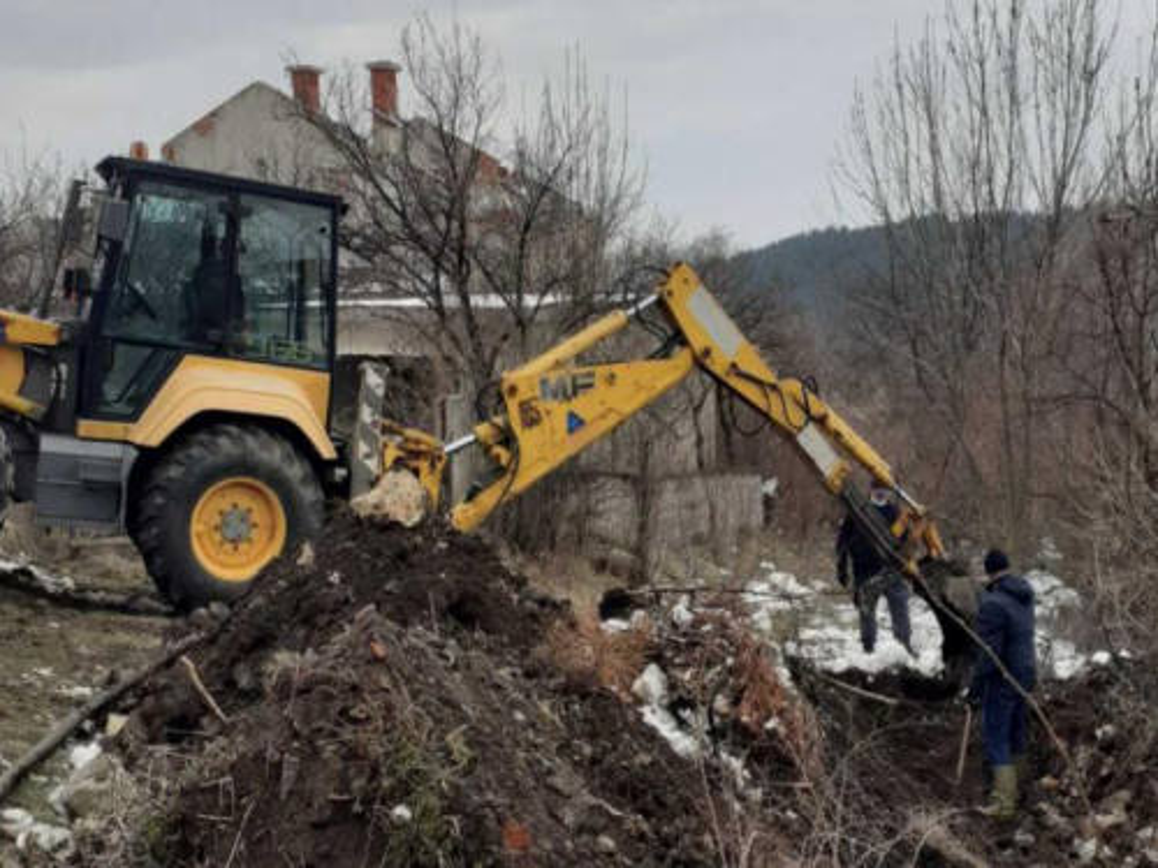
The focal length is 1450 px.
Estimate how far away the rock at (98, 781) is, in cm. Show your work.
Opposite edges: (69, 818), (129, 773)
Physical size ≈ 32.5 cm
Size in pixels = √((129 - 69)² + (818 - 773)²) = 75 px
Distance from the camera = focal length × physical size / size in pixels = 1450 × 32.5 / 75 = 628.3 cm
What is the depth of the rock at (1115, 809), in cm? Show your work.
Opposite edges: (1114, 791), (1114, 826)
Physical size ≈ 19.8 cm
Size in pixels = 826 - 791 = 35 px
Distance from the camera = focal length × physical size / size in pixels = 1450 × 19.8 / 35 = 820.3 cm
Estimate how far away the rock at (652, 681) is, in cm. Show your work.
Opposite edges: (653, 662), (653, 706)
Physical size ≈ 24.8 cm
Size in pixels = 706 - 662 = 44 px
Distance from the camera = focal length × physical size / size in pixels = 1450 × 24.8 / 44 = 817.3 cm
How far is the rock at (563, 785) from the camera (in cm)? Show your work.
Opposite edges: (544, 782), (583, 782)
Physical size ≈ 15.9 cm
Size in pixels = 583 - 544 = 39 px
Distance from the camera = focal length × physical size / size in pixels = 1450 × 15.9 / 39 = 591.2 cm
